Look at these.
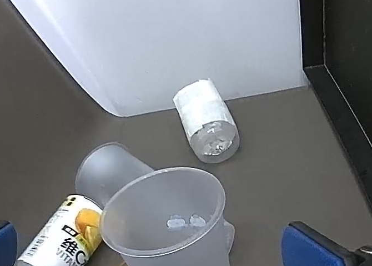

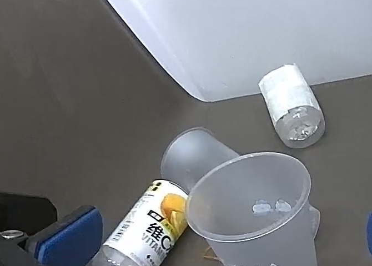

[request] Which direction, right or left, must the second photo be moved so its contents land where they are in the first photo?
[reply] left
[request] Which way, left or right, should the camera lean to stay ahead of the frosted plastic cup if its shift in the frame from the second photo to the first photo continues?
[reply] left
